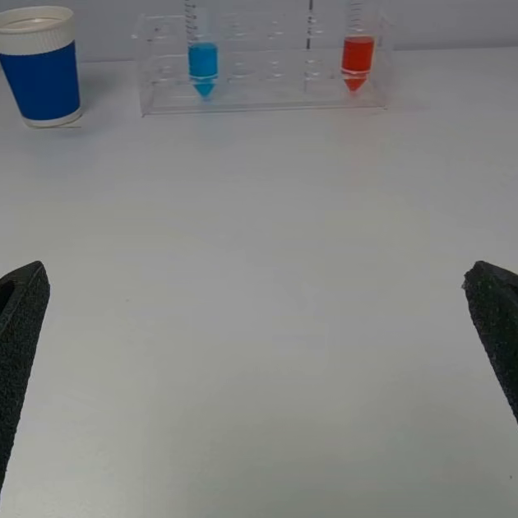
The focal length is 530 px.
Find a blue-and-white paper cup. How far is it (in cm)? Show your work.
Position in the image: (31, 31)
Endpoints: (4, 69), (76, 64)
Size in pixels = √((76 - 4)² + (69 - 64)²) = 72 px
Actual size ≈ 6.5 cm
Distance from the camera = focal length · actual size / size in pixels = 530 · 6.5 / 72 = 47.8 cm
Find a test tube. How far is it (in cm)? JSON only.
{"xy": [203, 58], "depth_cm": 50.7}
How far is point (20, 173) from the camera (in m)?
0.45
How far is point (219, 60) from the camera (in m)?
0.52
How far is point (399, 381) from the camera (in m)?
0.27
